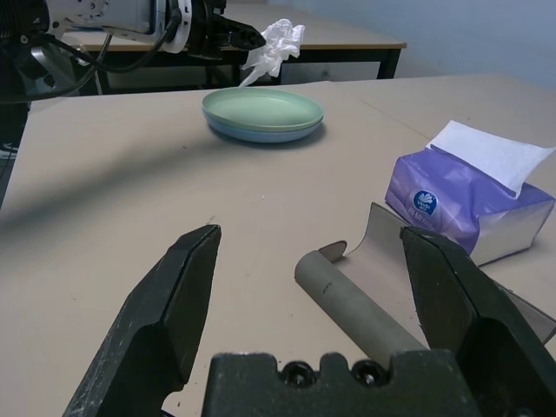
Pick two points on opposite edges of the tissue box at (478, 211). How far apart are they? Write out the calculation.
Real size ≈ 14.8 cm
Opposite edges: (394, 169), (533, 239)
Size in the image = √((533 − 394)² + (239 − 169)²) = 156 px
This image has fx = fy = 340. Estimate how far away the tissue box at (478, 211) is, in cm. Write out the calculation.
Distance = focal length × real size ÷ size in the image = 340 × 14.8 ÷ 156 = 32.3 cm
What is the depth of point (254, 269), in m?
0.28
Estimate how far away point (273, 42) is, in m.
0.42
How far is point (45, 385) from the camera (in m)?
0.19
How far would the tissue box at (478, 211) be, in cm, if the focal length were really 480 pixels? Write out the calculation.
Distance = focal length × real size ÷ size in the image = 480 × 14.8 ÷ 156 = 45.5 cm
